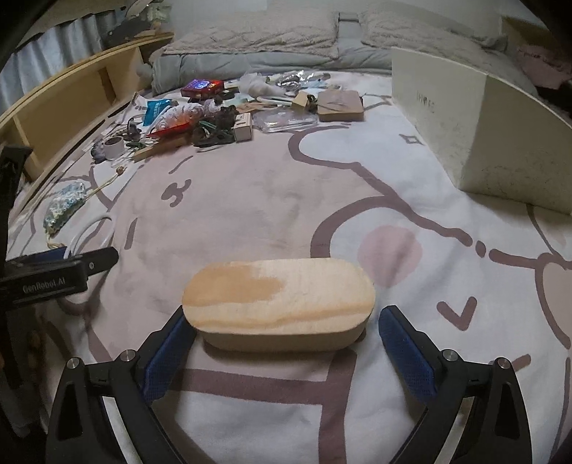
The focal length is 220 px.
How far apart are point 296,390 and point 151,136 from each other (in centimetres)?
32.1

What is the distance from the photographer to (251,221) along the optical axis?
14.6 cm

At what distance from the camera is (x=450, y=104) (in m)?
0.142

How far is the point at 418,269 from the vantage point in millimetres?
111

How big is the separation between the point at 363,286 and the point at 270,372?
5.4cm

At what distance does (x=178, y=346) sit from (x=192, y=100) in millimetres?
503

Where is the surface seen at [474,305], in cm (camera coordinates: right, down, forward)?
(10.6, 4.0, 8.8)

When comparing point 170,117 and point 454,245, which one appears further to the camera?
point 170,117

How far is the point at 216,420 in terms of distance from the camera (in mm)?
67

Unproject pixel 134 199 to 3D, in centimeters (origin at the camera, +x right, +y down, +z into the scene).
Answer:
(-15.0, -3.4, 18.6)

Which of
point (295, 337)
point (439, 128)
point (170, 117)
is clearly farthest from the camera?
point (170, 117)

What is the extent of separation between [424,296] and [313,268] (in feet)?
0.213

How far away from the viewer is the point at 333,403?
72 mm

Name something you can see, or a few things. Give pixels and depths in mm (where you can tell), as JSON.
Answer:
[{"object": "wooden block", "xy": [278, 298], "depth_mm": 85}, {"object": "rumpled grey quilted duvet", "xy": [258, 42]}, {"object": "light curtain", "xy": [57, 42]}, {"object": "white cardboard shoe box", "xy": [480, 121]}]

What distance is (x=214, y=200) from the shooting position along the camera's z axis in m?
0.164

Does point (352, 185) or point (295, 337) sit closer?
point (295, 337)

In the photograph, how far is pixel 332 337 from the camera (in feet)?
0.254

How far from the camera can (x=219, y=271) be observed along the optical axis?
99 mm
